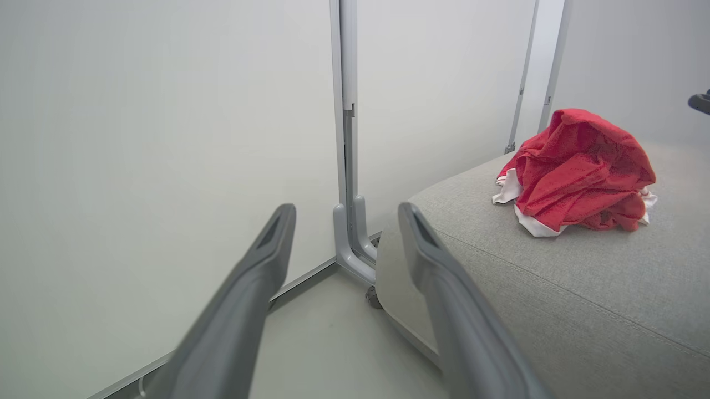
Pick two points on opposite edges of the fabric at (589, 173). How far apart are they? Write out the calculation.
Real span ≈ 16.1 cm
Opposite edges: (538, 236), (625, 131)
Span in the image = sqrt((625 - 538)^2 + (236 - 131)^2) = 136 px
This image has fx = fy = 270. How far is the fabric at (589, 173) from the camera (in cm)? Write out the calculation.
Distance from the camera = focal length * real span / span in the image = 270 * 16.1 / 136 = 32.0 cm
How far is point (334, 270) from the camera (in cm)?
86.1
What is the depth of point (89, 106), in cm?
36.0
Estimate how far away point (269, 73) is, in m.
0.523
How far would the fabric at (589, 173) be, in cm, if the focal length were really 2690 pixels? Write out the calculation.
Distance from the camera = focal length * real span / span in the image = 2690 * 16.1 / 136 = 318.4 cm
